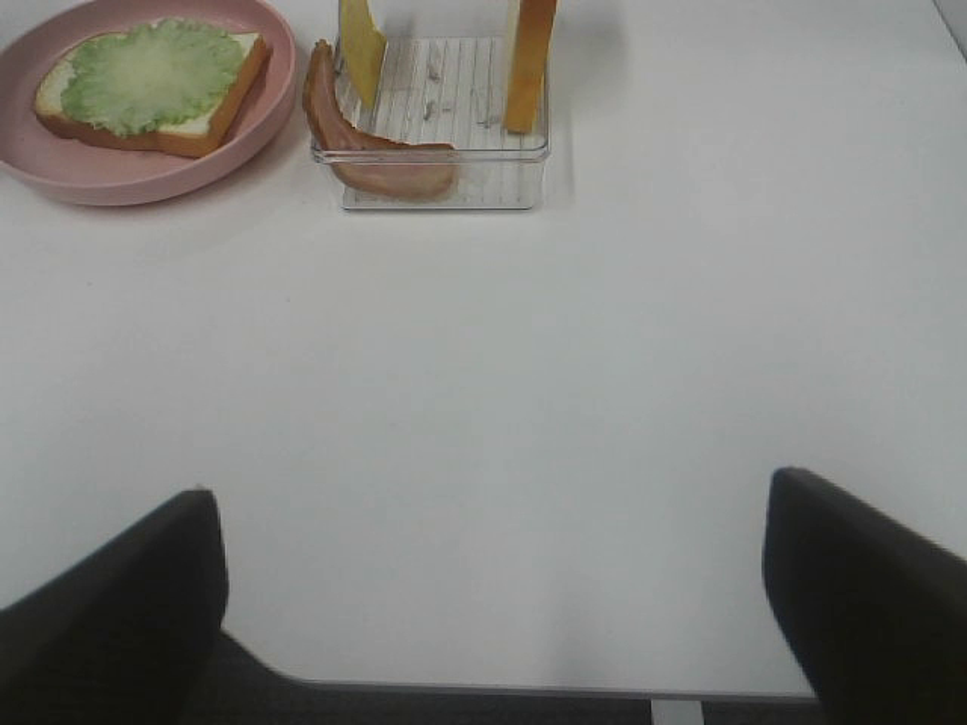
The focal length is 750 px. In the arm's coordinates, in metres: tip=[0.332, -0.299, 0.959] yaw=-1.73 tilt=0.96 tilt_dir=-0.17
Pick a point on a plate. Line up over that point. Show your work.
Plate: pixel (76, 172)
Where the gripper would land: (461, 720)
Error right in the image: about -0.235 m
Error up in the image: about 0.303 m
Image right, in the arm's axes = (cos(yaw), sin(yaw)) = (cos(-1.73), sin(-1.73)) = (-0.159, -0.987)
Image up, in the arm's axes = (-sin(yaw), cos(yaw)) = (0.987, -0.159)
Move = error right * image right + error up * image up = -0.235 * (-0.159, -0.987) + 0.303 * (0.987, -0.159) = (0.336, 0.184) m
Goal = tip + move = (0.332, -0.299) + (0.336, 0.184) = (0.668, -0.115) m
Distance to move = sqrt(0.336^2 + 0.184^2) = 0.383 m
Lined up to begin with (within 0.02 m)? 0.383 >= 0.02, so no
